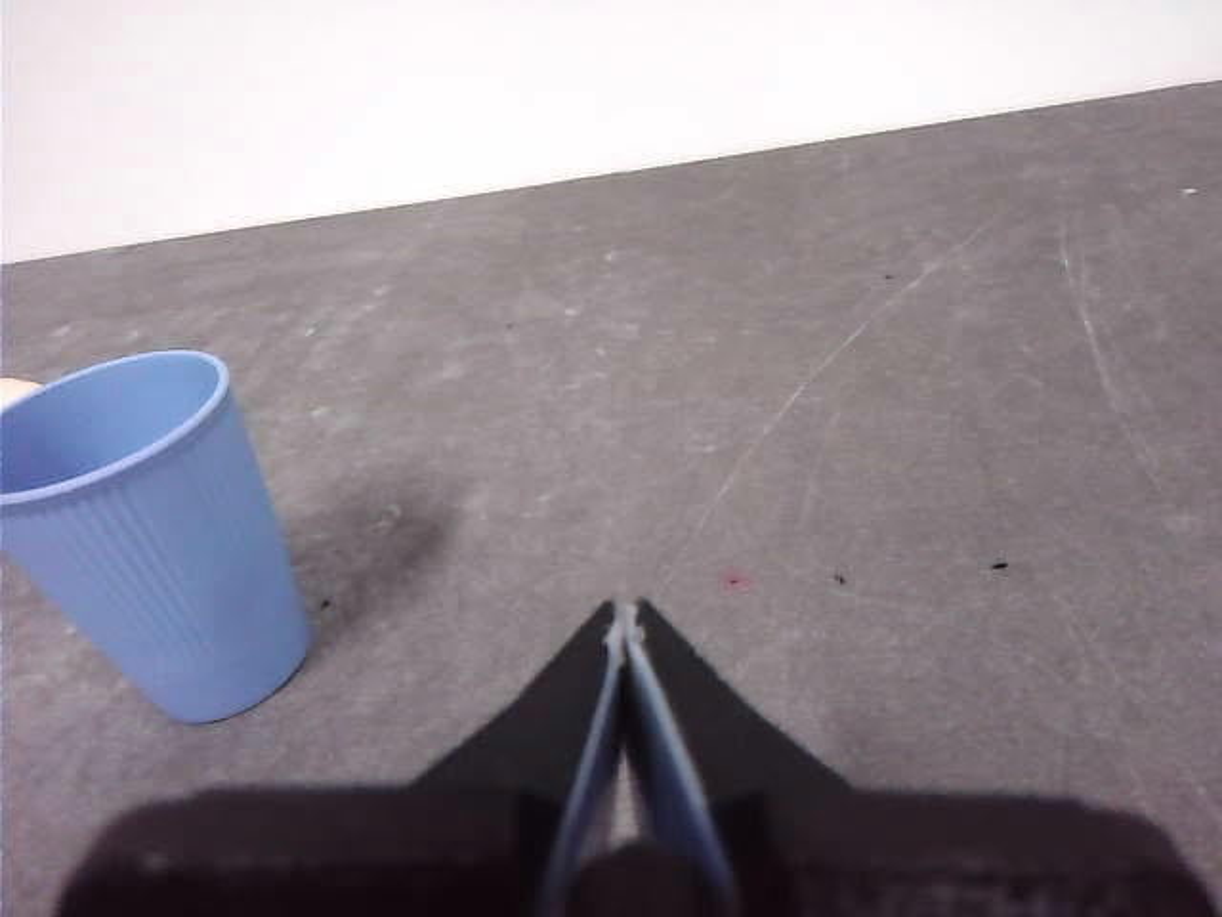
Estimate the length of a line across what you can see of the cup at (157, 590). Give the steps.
Physical size ≈ 12.1 cm
Edges: (84, 370), (202, 723)
Size in the image = sqrt((202 - 84)^2 + (723 - 370)^2) = 372 px
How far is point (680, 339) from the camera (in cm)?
45.8
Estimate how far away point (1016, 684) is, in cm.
24.7
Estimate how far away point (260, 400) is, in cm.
48.6
